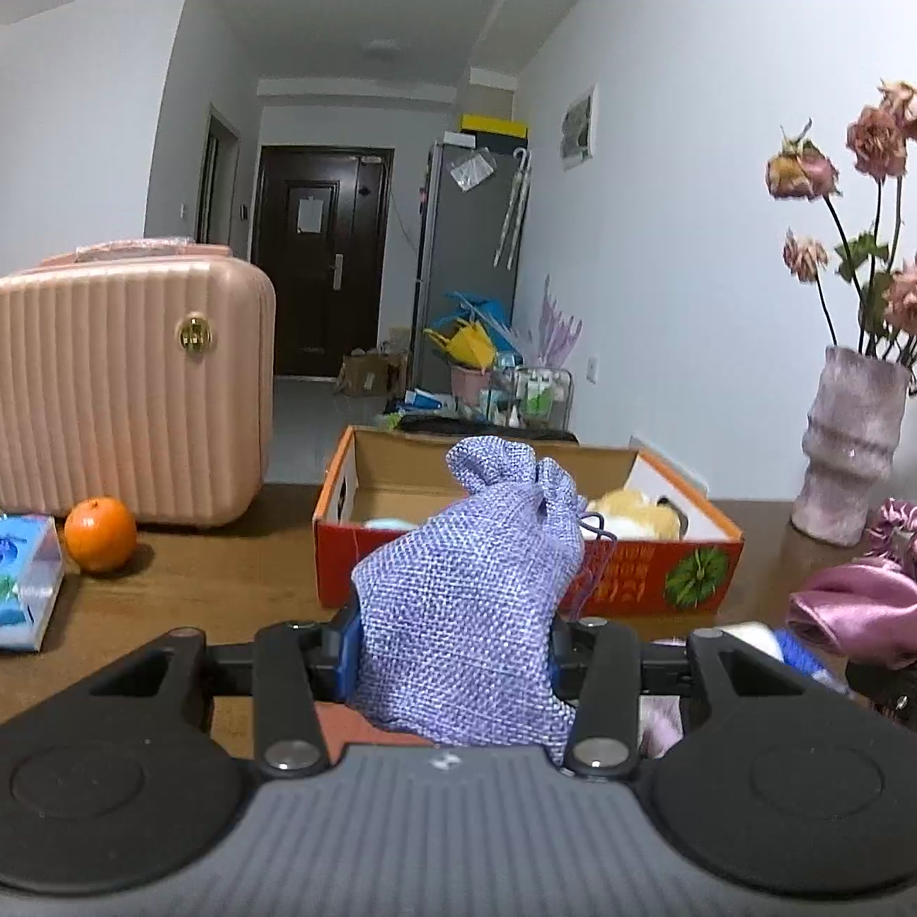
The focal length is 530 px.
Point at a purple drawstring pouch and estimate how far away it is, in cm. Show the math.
Pixel: (460, 598)
Edges: (356, 588), (559, 600)
Size in the image = √((559 - 356)² + (600 - 588)²) = 203 px
Physical size ≈ 5.1 cm
Depth = focal length × physical size / size in the image = 530 × 5.1 / 203 = 13.3 cm
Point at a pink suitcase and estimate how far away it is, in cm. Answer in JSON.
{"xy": [119, 366], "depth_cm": 36.5}
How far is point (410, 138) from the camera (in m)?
3.981
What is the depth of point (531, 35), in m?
2.281
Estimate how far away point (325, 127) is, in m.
3.824
